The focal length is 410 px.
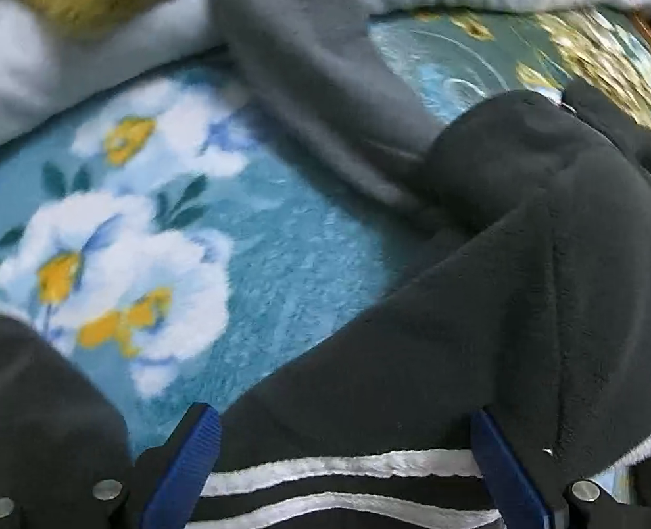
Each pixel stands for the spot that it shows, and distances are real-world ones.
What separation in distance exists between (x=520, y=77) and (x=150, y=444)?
0.37 meters

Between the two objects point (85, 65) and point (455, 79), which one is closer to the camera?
point (85, 65)

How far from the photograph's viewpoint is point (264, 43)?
167 millimetres

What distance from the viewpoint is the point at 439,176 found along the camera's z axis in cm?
16.4

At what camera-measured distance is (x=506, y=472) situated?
7.7 cm

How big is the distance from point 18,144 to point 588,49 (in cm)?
59.4

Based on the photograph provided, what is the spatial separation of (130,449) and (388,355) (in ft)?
0.36

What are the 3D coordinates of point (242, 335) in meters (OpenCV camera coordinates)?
(-0.035, 0.030, 0.169)

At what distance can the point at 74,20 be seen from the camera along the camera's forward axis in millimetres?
125

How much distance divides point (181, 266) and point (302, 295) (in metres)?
0.06

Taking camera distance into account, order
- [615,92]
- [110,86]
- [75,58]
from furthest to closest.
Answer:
[615,92] → [110,86] → [75,58]

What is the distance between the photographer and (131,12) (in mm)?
150

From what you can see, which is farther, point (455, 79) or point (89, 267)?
point (455, 79)

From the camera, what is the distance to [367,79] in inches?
6.97

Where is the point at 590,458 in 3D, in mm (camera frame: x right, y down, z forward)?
(82, 59, 95)

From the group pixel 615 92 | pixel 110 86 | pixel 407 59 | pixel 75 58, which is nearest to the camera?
pixel 75 58

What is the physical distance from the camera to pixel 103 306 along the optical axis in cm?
15.5

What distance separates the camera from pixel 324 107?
17.6 centimetres

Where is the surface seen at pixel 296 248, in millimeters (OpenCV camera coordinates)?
(-14, -7, 188)

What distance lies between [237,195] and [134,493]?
0.474 ft

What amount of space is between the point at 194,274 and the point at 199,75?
11.3 cm

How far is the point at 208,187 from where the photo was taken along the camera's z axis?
0.18m
